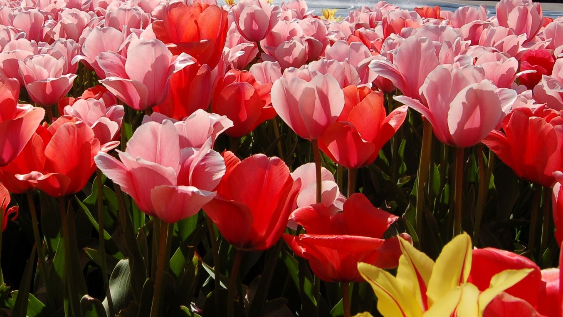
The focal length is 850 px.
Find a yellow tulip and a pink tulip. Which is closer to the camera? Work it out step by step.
Yellow tulip: pixel (434, 283), depth ≈ 49.6 cm
Pink tulip: pixel (164, 172), depth ≈ 61.1 cm
Comparison: 49.6 < 61.1
Closer to the camera: yellow tulip
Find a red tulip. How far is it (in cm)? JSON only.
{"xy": [345, 238], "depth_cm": 60.8}
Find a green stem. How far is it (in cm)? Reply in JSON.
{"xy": [101, 233], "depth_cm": 80.4}
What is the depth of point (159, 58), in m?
0.852
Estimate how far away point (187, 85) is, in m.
0.870
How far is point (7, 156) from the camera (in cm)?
72.7
